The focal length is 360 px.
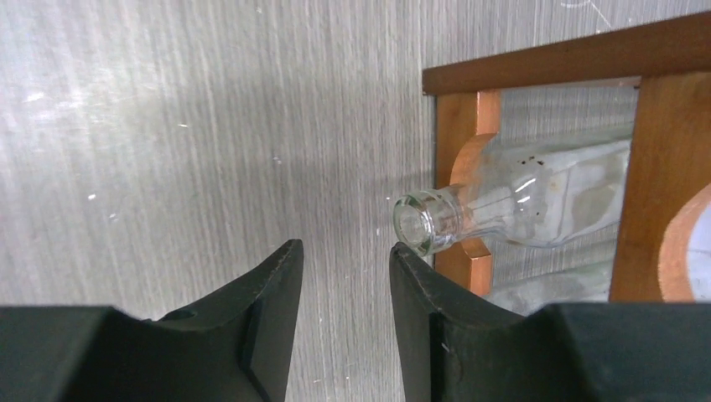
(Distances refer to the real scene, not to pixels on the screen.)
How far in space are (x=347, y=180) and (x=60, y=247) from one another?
14.2 cm

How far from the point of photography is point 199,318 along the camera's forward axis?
0.072 metres

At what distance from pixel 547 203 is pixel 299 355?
0.167 metres

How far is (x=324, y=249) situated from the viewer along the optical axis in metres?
0.214

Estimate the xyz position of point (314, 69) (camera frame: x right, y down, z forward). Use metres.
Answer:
(-0.019, -0.071, 0.189)

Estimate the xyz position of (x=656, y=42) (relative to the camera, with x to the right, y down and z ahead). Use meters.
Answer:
(0.088, -0.047, 0.104)

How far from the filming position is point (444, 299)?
8.6 centimetres

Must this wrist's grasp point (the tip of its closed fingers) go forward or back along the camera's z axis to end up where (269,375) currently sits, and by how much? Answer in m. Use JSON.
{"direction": "back", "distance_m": 0.060}

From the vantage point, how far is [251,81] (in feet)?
0.585

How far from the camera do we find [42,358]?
0.031m

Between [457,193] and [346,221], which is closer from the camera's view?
[457,193]

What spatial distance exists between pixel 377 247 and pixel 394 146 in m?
0.064

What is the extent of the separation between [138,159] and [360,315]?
15.5 centimetres

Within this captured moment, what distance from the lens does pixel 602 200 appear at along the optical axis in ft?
0.679

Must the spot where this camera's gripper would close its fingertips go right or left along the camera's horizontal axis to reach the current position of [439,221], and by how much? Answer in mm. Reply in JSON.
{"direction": "right", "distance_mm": 42}

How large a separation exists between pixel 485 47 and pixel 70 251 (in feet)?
0.830

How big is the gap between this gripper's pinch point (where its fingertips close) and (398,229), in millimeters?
36

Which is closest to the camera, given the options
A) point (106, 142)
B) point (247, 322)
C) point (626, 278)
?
point (247, 322)

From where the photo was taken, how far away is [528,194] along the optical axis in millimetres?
185

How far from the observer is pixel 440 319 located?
0.071 m

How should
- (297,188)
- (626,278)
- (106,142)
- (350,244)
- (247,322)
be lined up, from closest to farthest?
(247,322)
(626,278)
(106,142)
(297,188)
(350,244)

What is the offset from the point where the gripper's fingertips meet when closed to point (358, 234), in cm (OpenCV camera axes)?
(0.7, 0.0, 7.2)

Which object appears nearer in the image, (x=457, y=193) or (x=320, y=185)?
(x=457, y=193)

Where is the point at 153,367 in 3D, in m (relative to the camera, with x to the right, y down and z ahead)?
(-0.024, 0.020, 0.044)

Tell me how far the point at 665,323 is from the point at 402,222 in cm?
13.8

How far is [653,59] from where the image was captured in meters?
0.104
